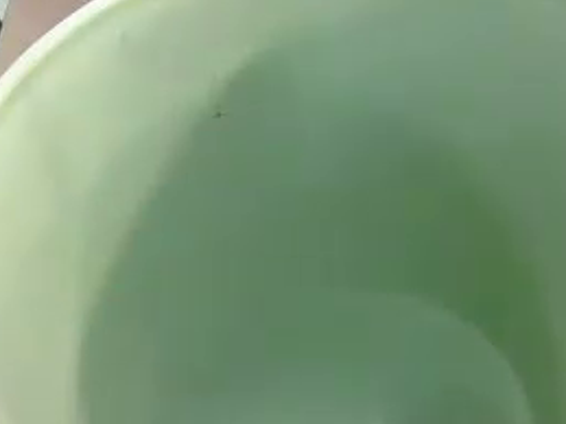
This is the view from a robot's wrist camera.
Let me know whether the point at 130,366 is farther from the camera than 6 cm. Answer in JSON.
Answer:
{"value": true}
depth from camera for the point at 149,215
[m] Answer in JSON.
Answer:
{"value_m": 0.130}
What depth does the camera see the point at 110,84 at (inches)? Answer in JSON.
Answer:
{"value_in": 4.5}
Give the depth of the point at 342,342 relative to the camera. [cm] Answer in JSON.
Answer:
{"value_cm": 16.4}
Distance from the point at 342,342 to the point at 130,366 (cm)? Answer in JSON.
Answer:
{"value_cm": 5.0}
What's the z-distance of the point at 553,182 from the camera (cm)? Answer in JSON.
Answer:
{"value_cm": 11.7}
